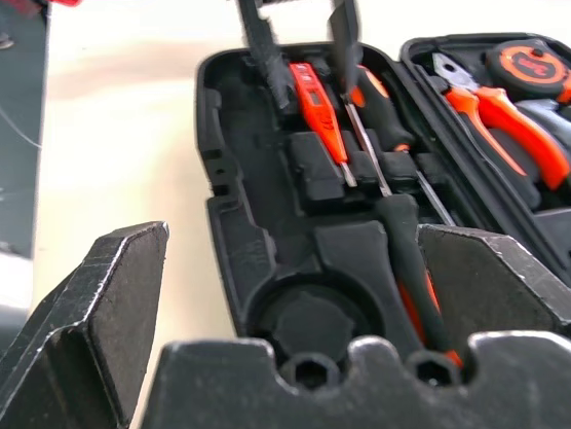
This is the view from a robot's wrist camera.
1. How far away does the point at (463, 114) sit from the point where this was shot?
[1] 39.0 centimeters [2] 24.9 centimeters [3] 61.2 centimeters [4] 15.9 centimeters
2
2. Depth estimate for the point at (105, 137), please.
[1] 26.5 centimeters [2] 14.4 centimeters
1
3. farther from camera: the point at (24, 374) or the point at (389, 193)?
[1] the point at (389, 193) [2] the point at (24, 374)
1
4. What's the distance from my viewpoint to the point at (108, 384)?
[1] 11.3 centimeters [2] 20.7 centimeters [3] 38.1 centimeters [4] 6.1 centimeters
4
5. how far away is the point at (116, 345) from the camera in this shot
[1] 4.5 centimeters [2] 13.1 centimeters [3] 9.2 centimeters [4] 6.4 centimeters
4
